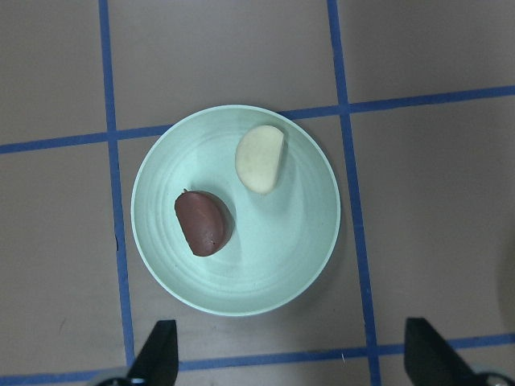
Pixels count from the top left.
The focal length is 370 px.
Question: teleop here, will the plate fit between the pads at 20 in open?
Answer: Yes

